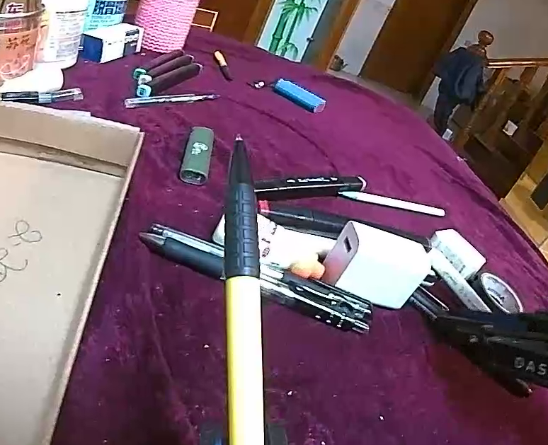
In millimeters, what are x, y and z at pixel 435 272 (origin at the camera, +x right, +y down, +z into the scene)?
(130, 35, 331)

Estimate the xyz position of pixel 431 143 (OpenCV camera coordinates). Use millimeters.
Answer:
(270, -146, 714)

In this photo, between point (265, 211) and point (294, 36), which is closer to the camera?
point (265, 211)

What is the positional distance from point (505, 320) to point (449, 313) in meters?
0.043

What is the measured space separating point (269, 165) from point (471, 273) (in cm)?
20.1

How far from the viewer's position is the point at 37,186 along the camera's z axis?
24.9 centimetres

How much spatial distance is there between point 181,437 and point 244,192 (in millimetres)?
103

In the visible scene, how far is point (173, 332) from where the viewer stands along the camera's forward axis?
20.4 centimetres

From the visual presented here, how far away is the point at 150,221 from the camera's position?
26.5cm

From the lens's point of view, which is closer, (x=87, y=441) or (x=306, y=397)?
(x=87, y=441)

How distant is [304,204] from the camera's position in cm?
35.9

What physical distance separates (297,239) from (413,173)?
0.331 meters

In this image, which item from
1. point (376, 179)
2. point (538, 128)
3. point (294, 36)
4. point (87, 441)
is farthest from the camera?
point (538, 128)

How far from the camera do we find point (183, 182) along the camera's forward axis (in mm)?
316

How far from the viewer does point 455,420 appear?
227mm

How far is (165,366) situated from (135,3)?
54.3cm

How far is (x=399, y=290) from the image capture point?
27.5cm

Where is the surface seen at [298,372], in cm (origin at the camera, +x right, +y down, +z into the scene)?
(1.3, 7.6, 21.3)

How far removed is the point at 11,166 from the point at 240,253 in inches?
8.72

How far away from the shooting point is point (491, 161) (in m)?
3.038

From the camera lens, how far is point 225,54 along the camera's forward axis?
66.3 cm

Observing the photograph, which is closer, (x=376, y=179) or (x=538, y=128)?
(x=376, y=179)

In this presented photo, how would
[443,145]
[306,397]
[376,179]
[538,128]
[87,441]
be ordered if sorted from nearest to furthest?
[87,441] → [306,397] → [376,179] → [443,145] → [538,128]
